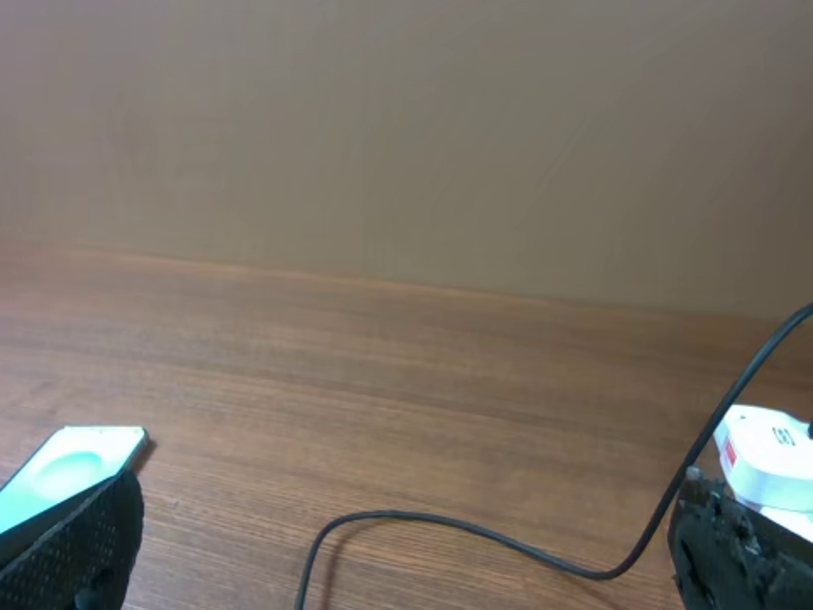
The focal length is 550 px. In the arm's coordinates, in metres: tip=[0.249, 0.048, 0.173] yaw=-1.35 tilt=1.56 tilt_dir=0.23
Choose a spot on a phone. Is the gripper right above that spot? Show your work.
Phone: pixel (83, 454)
Going straight down, the gripper lands: below the image
Error right in the image ≈ -0.215 m
Error up in the image ≈ 0.211 m
Image right, in the arm's axes = (cos(yaw), sin(yaw)) = (cos(-1.35), sin(-1.35)) = (0.219, -0.976)
Image up, in the arm's axes = (-sin(yaw), cos(yaw)) = (0.976, 0.219)
Move = error right × image right + error up × image up = -0.215 × (0.219, -0.976) + 0.211 × (0.976, 0.219) = (0.159, 0.256) m
Goal = tip + move = (0.249, 0.048) + (0.159, 0.256) = (0.408, 0.304) m
Distance to move = √(0.159² + 0.256²) = 0.301 m
Lined up (within 0.02 m)? 0.301 ≥ 0.02, so no
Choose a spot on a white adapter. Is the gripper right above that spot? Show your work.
White adapter: pixel (791, 473)
Going straight down, the gripper lands: below the image
Error right in the image ≈ 0.208 m
Error up in the image ≈ 0.159 m
Image right, in the arm's axes = (cos(yaw), sin(yaw)) = (cos(-1.35), sin(-1.35)) = (0.219, -0.976)
Image up, in the arm's axes = (-sin(yaw), cos(yaw)) = (0.976, 0.219)
Move = error right × image right + error up × image up = 0.208 × (0.219, -0.976) + 0.159 × (0.976, 0.219) = (0.201, -0.168) m
Goal = tip + move = (0.249, 0.048) + (0.201, -0.168) = (0.450, -0.120) m
Distance to move = √(0.201² + (-0.168)²) = 0.262 m
Lined up (within 0.02 m)? 0.262 ≥ 0.02, so no
